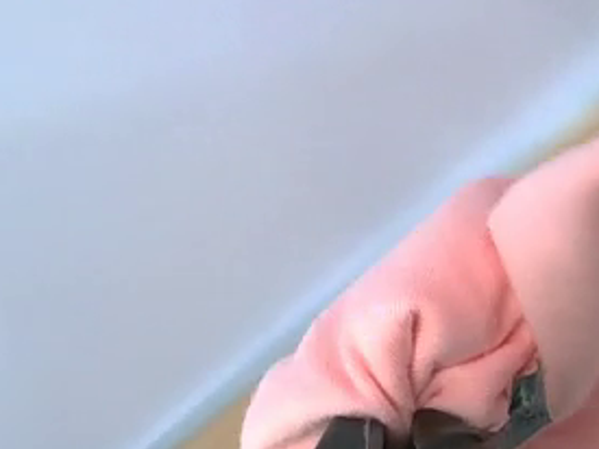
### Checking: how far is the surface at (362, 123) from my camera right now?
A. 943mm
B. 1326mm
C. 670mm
C

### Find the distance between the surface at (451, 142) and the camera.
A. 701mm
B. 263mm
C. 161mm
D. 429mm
A

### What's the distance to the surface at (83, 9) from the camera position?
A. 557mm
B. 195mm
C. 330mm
A

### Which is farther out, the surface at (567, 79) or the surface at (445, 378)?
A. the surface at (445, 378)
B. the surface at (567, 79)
B

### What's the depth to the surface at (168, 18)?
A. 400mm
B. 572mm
B

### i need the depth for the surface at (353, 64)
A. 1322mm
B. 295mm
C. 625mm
C

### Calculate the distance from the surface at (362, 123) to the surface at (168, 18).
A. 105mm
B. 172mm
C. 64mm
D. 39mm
B

